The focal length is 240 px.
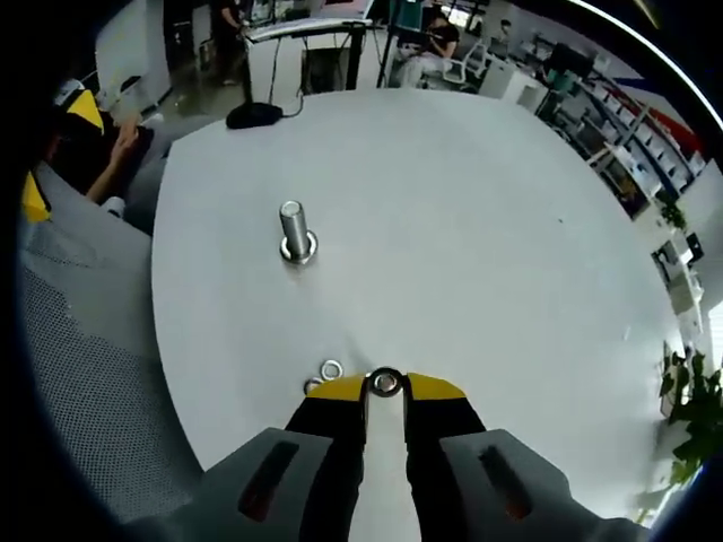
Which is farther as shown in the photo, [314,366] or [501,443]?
[314,366]

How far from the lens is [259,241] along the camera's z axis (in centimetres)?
22.4

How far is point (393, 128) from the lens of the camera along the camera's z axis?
36.5 centimetres

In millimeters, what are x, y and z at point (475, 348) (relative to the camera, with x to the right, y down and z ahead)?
(91, 76, 205)

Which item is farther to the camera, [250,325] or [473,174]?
[473,174]

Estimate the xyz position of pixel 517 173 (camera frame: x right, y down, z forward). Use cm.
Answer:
(26.4, -18.2, 37.2)

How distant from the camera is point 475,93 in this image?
8.492 ft

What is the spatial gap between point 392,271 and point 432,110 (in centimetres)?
42.5

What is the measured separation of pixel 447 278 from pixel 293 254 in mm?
152

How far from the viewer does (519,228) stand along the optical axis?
0.294 meters

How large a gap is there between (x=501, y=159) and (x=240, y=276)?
1.525 feet

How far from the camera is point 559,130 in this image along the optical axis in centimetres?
287.3

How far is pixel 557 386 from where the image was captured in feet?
0.633

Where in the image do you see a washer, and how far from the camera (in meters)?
(385,384), 0.118 meters

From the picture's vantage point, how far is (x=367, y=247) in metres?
0.239

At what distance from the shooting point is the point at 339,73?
1.709m

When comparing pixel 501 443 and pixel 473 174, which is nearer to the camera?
pixel 501 443

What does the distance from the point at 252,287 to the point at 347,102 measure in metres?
0.413
